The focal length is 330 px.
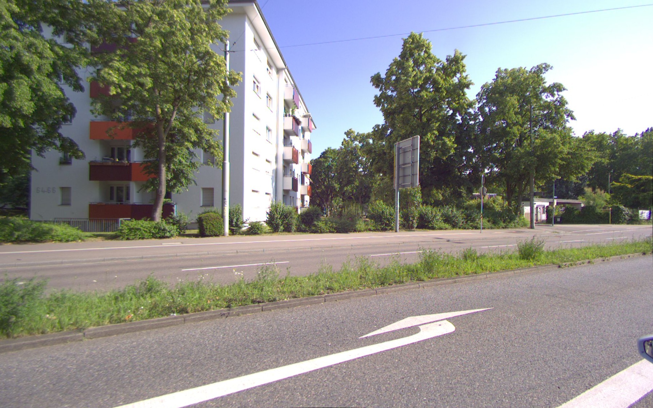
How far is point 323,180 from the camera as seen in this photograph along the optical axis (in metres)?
72.5

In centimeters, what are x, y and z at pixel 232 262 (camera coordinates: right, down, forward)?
(-265, 147, 922)

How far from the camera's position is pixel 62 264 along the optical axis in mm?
8910

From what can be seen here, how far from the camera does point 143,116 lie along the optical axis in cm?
1628

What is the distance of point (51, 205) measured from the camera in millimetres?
22802

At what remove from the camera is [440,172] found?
107ft

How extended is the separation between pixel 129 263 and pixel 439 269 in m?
8.01

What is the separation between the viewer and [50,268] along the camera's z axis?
8329mm

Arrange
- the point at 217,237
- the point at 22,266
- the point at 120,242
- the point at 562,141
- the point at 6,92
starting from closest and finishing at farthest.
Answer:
the point at 22,266 → the point at 6,92 → the point at 120,242 → the point at 217,237 → the point at 562,141

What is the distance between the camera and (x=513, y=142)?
31.7 metres

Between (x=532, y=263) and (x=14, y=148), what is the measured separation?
67.9ft

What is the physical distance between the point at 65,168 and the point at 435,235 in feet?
80.2

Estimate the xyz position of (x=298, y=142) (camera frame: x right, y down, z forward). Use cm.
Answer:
(-369, -748, 4067)

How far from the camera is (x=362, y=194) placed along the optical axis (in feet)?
182

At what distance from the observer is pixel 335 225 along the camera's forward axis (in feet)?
66.9

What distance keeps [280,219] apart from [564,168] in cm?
2582

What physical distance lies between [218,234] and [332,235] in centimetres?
571

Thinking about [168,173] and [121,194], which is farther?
[121,194]

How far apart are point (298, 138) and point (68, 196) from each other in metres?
23.9

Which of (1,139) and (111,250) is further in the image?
(1,139)

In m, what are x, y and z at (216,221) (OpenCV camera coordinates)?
(-5.62, 0.73, 16.65)

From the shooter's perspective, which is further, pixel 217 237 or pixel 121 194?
pixel 121 194

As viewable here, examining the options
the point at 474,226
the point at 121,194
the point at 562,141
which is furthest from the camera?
the point at 562,141
